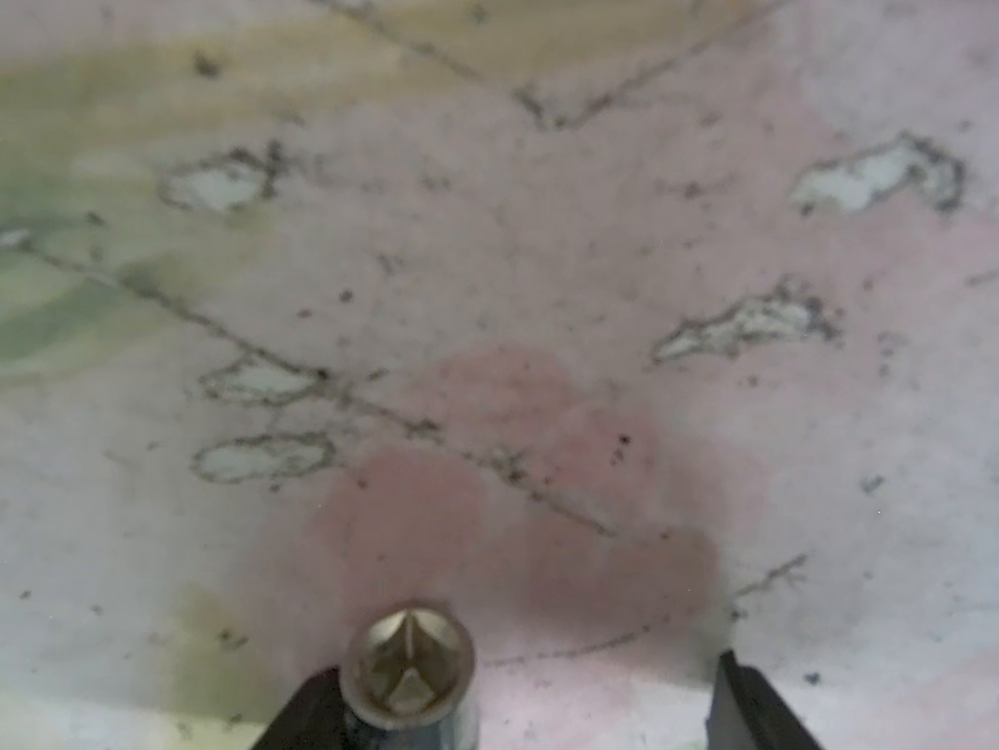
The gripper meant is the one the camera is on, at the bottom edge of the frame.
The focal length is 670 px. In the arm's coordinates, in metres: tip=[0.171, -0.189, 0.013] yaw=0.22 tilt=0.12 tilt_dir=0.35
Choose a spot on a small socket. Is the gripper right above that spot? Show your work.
Small socket: pixel (411, 726)
Where the gripper would land: (529, 684)
Offset right in the picture ≈ -0.016 m
Offset up in the picture ≈ 0.010 m (as if seen from straight overhead; perspective puts the point's pixel below the landing spot)
Picture right, in the arm's axes = (cos(yaw), sin(yaw)) = (cos(0.22), sin(0.22)) = (0.976, 0.218)
Picture up, in the arm's axes = (-sin(yaw), cos(yaw)) = (-0.218, 0.976)
Move = offset right × picture right + offset up × picture up = -0.016 × (0.976, 0.218) + 0.010 × (-0.218, 0.976) = (-0.018, 0.006) m
Target = tip + move = (0.171, -0.189) + (-0.018, 0.006) = (0.153, -0.183) m
Length of the move = √((-0.018)² + 0.006²) = 0.019 m
Lined up (within 0.02 m)? 0.019 < 0.02, so yes
